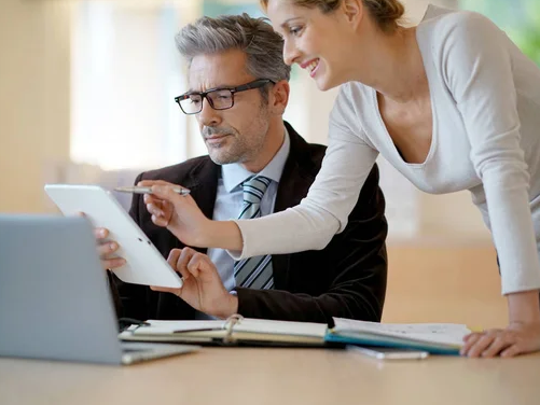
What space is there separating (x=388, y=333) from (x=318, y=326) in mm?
157

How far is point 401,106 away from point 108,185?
10.6 ft

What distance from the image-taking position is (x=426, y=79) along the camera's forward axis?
158 cm

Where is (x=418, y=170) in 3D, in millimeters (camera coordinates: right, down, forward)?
(289, -62, 1624)

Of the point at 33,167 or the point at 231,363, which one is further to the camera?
the point at 33,167

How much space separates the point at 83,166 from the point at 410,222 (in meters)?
2.17

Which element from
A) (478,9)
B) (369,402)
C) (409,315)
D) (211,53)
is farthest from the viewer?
(478,9)

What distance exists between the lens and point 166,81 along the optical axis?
18.3 feet

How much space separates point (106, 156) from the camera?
5655 mm

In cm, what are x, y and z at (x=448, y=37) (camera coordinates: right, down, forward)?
(31, -29, 147)

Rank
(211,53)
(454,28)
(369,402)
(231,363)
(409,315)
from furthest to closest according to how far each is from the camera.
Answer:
(409,315)
(211,53)
(454,28)
(231,363)
(369,402)

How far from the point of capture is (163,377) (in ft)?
3.60

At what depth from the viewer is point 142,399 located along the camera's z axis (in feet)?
3.21

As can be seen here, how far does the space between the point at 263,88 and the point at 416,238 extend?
3221 millimetres

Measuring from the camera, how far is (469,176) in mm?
1548

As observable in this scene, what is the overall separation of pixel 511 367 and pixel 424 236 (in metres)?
4.03

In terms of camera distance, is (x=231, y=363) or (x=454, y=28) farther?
(x=454, y=28)

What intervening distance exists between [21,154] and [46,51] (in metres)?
0.73

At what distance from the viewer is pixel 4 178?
18.8 feet

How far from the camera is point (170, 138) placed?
5598 mm

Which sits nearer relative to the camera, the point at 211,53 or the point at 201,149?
the point at 211,53

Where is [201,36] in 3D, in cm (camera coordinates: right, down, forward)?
(-17, -41, 205)

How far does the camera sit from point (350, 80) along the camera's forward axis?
160 cm
